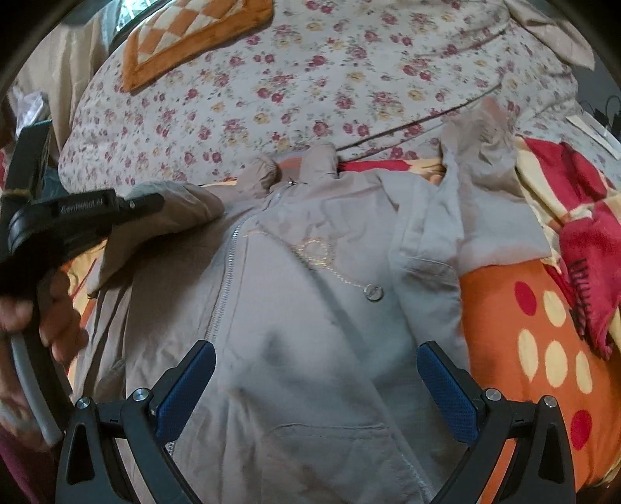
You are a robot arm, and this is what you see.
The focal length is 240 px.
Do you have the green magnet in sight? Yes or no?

no

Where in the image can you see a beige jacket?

<295, 310>

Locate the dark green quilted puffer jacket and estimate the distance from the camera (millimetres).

no dark green quilted puffer jacket in view

